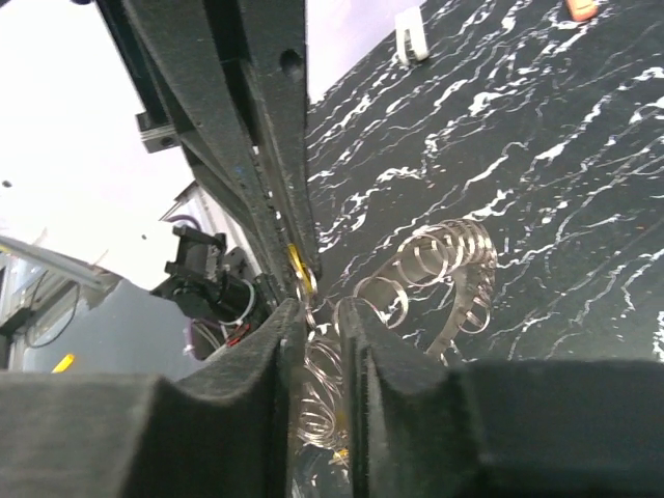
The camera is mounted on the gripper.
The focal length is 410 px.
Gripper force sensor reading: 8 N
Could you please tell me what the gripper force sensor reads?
The gripper force sensor reads 8 N.

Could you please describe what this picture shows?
A wrist or gripper camera looks past dark gripper jaws at a coiled, silvery metal strip or wire on a black surface with white marble-like veins, with a small white object and an orange item near the top and another dark mechanical device at the left.

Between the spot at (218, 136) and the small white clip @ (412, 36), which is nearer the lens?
spot at (218, 136)

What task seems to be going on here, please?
Possibly handling a coiled metal strip or wire.

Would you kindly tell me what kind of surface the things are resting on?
A black, white-veined marble-look surface.

